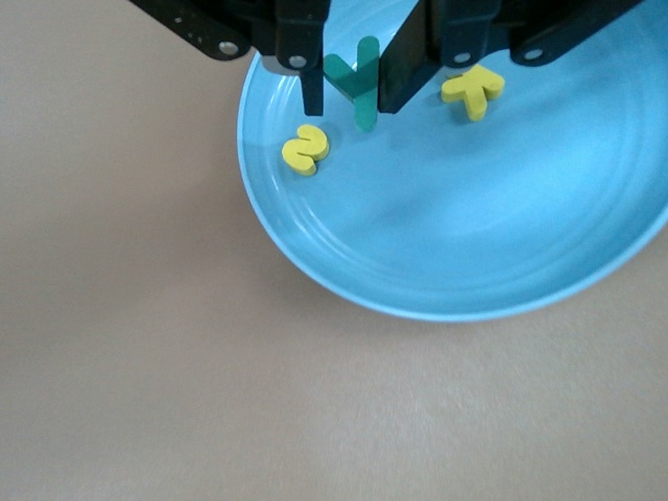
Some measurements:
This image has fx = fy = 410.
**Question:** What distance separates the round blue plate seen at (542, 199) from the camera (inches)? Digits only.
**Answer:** 6.9

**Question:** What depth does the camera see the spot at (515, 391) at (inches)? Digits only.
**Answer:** 6.7

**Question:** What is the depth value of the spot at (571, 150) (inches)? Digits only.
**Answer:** 6.9

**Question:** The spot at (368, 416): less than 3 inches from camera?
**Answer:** no

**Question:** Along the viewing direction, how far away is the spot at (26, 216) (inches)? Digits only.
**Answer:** 10.5

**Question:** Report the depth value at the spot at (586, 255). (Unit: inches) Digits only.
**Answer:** 6.3

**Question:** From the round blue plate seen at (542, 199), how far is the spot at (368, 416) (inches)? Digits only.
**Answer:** 4.9

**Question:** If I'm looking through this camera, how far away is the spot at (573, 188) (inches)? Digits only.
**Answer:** 6.8

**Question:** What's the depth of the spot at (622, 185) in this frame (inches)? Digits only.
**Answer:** 6.5

